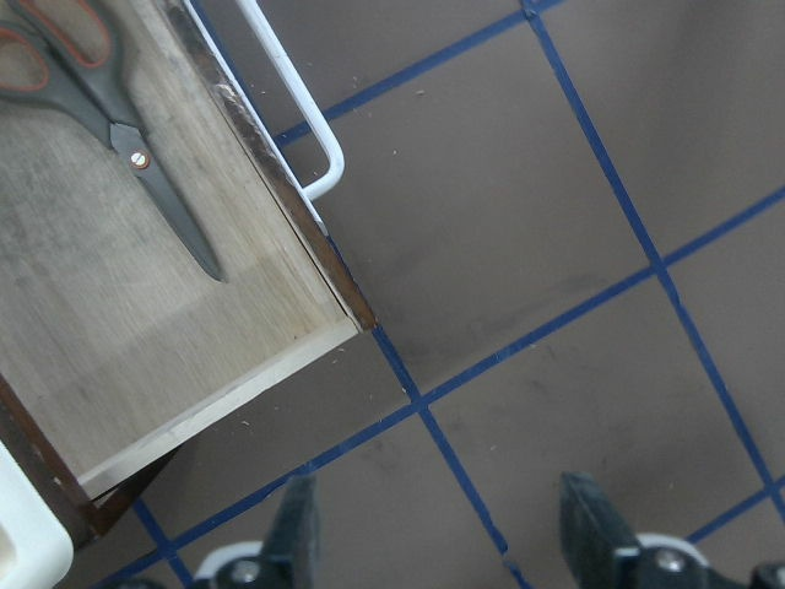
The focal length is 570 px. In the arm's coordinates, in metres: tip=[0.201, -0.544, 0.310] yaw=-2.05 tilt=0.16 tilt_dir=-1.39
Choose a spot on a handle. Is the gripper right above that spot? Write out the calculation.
Handle: at (77, 27)
Where the gripper would land: (367, 364)
Gap right in the picture ~ -0.166 m
Gap up in the picture ~ 0.213 m
Picture right, in the arm's axes = (cos(yaw), sin(yaw)) = (cos(-2.05), sin(-2.05)) = (-0.461, -0.887)
Picture up, in the arm's axes = (-sin(yaw), cos(yaw)) = (0.887, -0.461)
Move = gap right * picture right + gap up * picture up = -0.166 * (-0.461, -0.887) + 0.213 * (0.887, -0.461) = (0.265, 0.049) m
New position = tip + move = (0.201, -0.544) + (0.265, 0.049) = (0.466, -0.495) m
Distance to move = sqrt(0.265**2 + 0.049**2) = 0.269 m
Lined up (within 0.02 m)? 0.269 >= 0.02, so no
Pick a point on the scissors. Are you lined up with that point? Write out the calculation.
Scissors: at (69, 79)
Where the gripper would land: (367, 364)
Gap right in the picture ~ -0.167 m
Gap up in the picture ~ 0.180 m
Picture right, in the arm's axes = (cos(yaw), sin(yaw)) = (cos(-2.05), sin(-2.05)) = (-0.461, -0.887)
Picture up, in the arm's axes = (-sin(yaw), cos(yaw)) = (0.887, -0.461)
Move = gap right * picture right + gap up * picture up = -0.167 * (-0.461, -0.887) + 0.180 * (0.887, -0.461) = (0.237, 0.065) m
New position = tip + move = (0.201, -0.544) + (0.237, 0.065) = (0.438, -0.479) m
Distance to move = sqrt(0.237**2 + 0.065**2) = 0.246 m
Lined up (within 0.02 m)? 0.246 >= 0.02, so no
